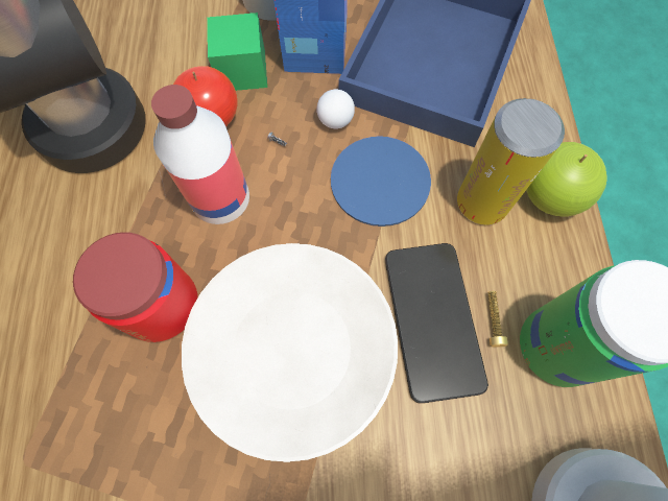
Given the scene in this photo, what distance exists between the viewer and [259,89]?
54.4 cm

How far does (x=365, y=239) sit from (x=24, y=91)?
1.059ft

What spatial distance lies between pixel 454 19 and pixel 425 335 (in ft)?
1.252

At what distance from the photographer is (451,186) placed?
0.498 metres

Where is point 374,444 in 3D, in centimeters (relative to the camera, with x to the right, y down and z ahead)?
(3.4, 16.5, 41.1)

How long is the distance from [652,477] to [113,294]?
1.412ft

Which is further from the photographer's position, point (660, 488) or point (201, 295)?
point (201, 295)

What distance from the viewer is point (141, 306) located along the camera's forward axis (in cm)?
35.8

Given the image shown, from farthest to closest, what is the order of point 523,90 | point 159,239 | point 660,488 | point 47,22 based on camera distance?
point 523,90 > point 159,239 > point 47,22 > point 660,488

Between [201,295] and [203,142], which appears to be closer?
[203,142]

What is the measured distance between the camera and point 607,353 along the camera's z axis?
315mm

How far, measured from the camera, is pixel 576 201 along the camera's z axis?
0.437 m

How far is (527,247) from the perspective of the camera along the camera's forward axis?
47.3 cm

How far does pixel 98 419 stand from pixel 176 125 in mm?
262

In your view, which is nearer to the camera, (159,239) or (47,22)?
(47,22)

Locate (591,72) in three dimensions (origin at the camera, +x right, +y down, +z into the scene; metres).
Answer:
(0.807, -0.558, 1.517)

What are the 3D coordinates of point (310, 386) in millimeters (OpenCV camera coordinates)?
(-21, 119, 424)

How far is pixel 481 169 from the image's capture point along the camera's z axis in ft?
1.345

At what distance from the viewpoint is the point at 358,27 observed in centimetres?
57.4

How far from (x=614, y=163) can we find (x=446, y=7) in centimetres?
106.5

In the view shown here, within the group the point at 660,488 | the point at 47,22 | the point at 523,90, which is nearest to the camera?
the point at 660,488

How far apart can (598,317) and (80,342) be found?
426mm

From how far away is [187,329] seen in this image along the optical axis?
42.2 centimetres
